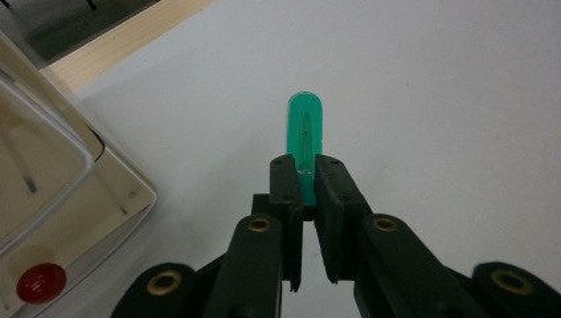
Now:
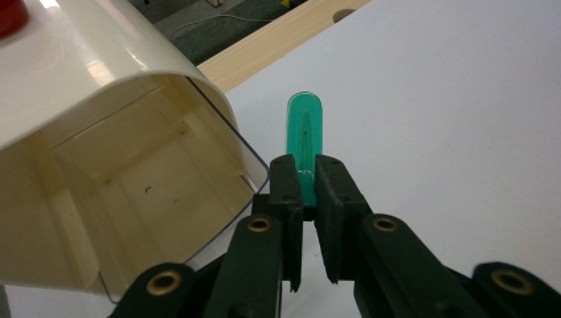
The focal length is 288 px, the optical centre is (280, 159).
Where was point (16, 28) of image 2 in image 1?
out of view
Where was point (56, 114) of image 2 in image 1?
moved
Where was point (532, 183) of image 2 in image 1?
[515, 117]
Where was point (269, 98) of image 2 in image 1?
[182, 56]
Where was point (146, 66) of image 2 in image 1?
moved
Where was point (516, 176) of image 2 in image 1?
[494, 112]
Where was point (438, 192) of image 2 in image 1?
[399, 141]
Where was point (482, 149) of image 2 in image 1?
[448, 84]
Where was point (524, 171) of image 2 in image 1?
[503, 104]
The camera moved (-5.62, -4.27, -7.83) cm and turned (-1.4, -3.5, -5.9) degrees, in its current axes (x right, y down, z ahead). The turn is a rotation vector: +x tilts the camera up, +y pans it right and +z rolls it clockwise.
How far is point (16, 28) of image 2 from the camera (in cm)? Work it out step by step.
Same point in image 1: out of view, so can't triangulate
Depth by eye ≈ 11.9 cm
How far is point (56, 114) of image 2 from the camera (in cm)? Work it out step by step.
Same point in image 1: it moved, so can't triangulate
Depth by eye ≈ 9.5 cm
